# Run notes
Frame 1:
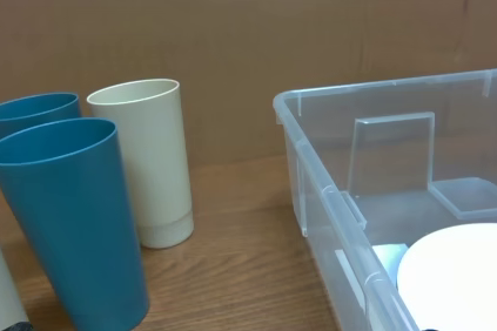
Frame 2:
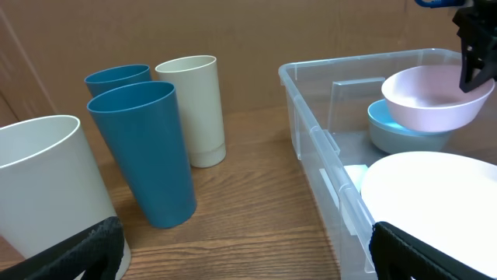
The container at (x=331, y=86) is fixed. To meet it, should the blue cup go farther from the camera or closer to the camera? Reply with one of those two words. farther
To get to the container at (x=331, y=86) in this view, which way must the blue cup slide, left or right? right
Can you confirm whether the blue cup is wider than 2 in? Yes.
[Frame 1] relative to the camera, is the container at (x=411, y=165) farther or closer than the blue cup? farther
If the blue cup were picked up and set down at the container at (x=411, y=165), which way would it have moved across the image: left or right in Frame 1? right
